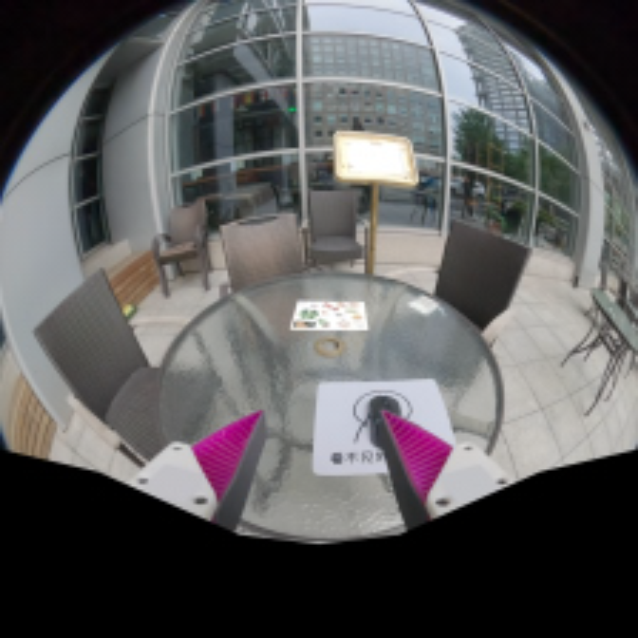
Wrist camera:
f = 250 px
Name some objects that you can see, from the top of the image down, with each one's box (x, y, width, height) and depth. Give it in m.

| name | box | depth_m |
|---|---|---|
| gold sign stand | [333, 131, 86, 142] | 1.068 |
| brown wicker chair | [308, 191, 59, 74] | 2.630 |
| brown wicker chair | [151, 199, 60, 97] | 2.686 |
| brown wicker chair | [219, 214, 86, 77] | 1.487 |
| brown wicker chair | [436, 219, 94, 126] | 1.137 |
| wooden bench | [108, 251, 52, 54] | 2.374 |
| black metal table | [160, 273, 344, 268] | 0.613 |

